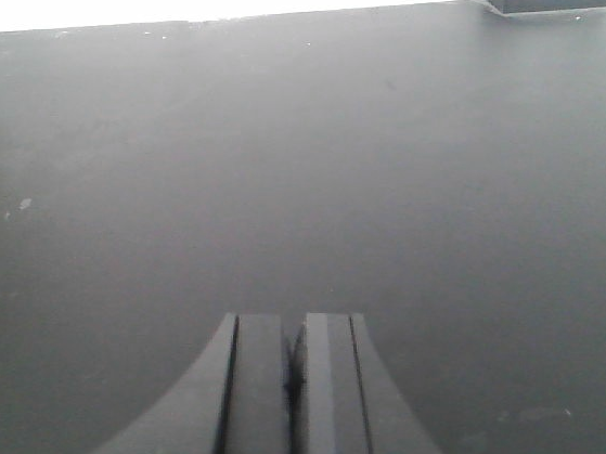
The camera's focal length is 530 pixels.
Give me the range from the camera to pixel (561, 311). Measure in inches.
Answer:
The depth is 11.2 inches.
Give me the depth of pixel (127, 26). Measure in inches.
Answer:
That's 35.3 inches.
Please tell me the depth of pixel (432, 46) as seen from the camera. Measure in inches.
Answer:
25.4 inches, roughly.
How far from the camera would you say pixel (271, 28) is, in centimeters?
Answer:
78.4 centimeters.
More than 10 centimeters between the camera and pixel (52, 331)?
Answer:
yep
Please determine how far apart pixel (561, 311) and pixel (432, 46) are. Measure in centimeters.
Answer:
Best guess: 44.6 centimeters.
